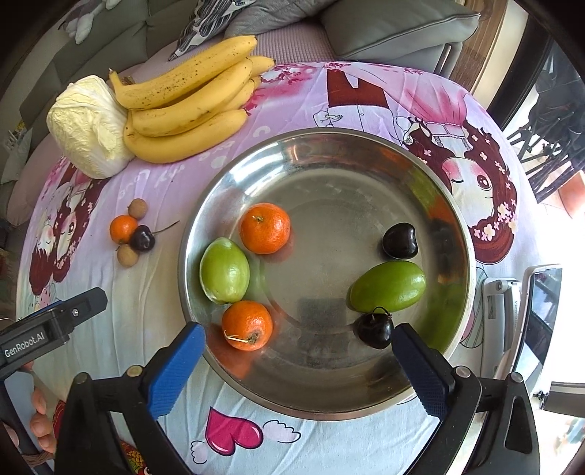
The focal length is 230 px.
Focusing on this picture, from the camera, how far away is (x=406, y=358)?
0.08m

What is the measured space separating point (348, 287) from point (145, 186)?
0.26 meters

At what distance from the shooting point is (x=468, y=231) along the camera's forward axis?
142mm

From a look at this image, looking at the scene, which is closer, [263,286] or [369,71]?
[263,286]

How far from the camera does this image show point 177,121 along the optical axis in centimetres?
18.8

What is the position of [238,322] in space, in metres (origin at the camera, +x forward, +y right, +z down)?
(0.146, -0.040, 0.045)

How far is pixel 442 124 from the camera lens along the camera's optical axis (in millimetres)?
208

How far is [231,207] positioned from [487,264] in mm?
253

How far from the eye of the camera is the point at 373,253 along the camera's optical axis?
0.591 feet

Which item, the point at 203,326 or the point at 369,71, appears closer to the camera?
the point at 203,326

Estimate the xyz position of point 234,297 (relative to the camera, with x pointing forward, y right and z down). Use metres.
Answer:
(0.156, -0.044, 0.029)

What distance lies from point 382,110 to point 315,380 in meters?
0.30

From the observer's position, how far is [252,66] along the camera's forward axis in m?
0.20

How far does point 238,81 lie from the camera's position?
7.46 inches

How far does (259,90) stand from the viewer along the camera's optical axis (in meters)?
0.26

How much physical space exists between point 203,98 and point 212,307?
214 millimetres

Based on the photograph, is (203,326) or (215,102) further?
(215,102)
